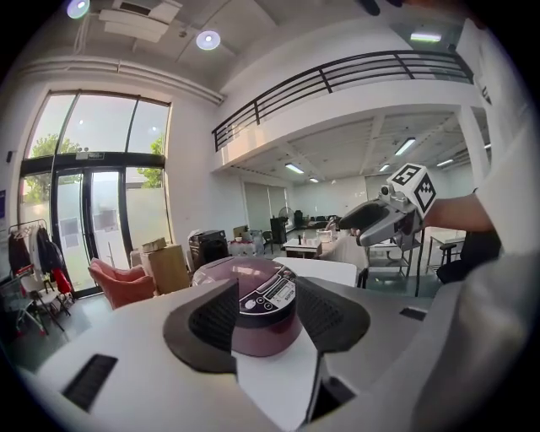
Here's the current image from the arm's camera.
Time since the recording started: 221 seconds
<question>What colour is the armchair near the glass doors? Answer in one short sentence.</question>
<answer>The armchair is a pinkish red.</answer>
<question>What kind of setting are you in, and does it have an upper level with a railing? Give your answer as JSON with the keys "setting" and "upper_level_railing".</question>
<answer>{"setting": "large indoor room", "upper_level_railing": true}</answer>
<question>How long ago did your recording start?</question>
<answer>221 seconds ago</answer>
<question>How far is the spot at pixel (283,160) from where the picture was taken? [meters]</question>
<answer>3.78</answer>
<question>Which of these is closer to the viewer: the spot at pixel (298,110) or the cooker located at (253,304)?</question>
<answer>cooker located at (253,304)</answer>
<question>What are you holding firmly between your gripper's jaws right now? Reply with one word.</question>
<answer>Nothing</answer>
